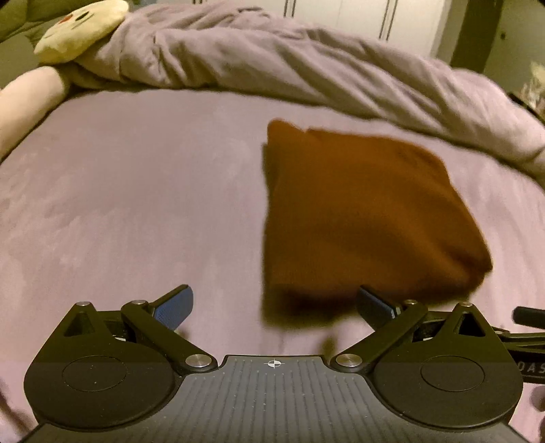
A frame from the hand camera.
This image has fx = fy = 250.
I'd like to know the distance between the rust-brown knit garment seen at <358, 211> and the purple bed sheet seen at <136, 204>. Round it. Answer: 22 centimeters
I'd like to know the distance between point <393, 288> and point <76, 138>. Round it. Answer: 51 centimeters
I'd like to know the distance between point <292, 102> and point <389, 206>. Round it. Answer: 35 centimeters
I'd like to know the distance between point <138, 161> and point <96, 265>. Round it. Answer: 16 centimeters
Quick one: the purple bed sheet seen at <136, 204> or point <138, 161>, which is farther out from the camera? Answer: Point <138, 161>
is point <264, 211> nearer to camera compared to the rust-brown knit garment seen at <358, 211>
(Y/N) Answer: N
